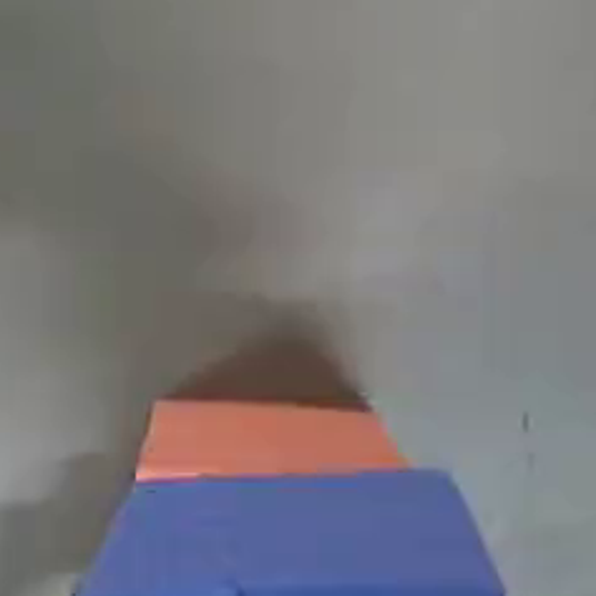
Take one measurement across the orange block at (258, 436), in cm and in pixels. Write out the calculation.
True size ≈ 6.2 cm
Edges: (143, 440), (387, 432)
Size in pixels = √((387 − 143)² + (440 − 432)²) = 244 px
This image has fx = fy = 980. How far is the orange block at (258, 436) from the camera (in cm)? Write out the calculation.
Distance = focal length × true size ÷ size in pixels = 980 × 6.2 ÷ 244 = 24.9 cm
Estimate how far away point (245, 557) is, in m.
0.14
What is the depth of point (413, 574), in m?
0.13
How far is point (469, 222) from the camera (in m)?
0.26
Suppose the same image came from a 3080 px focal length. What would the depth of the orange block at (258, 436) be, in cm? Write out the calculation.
Distance = focal length × true size ÷ size in pixels = 3080 × 6.2 ÷ 244 = 78.3 cm
